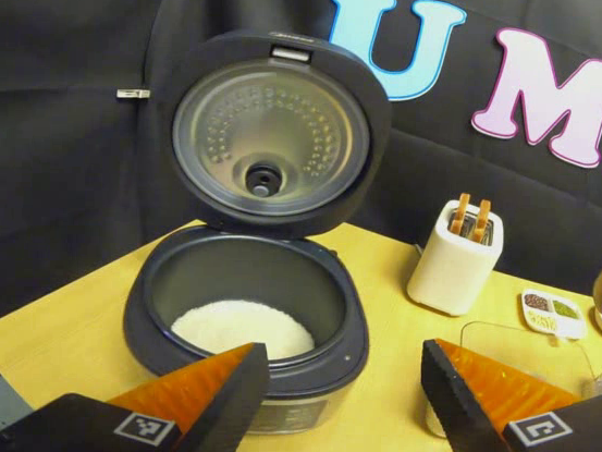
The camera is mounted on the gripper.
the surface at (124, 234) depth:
1047mm.
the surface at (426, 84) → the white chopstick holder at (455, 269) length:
491mm.
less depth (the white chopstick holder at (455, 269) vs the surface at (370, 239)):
The white chopstick holder at (455, 269).
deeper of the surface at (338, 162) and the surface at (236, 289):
The surface at (236, 289).
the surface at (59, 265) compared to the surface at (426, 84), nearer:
The surface at (426, 84).
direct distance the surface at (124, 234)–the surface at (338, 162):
923mm.
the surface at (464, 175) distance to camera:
759mm.
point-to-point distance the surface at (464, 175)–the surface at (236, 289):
609mm.
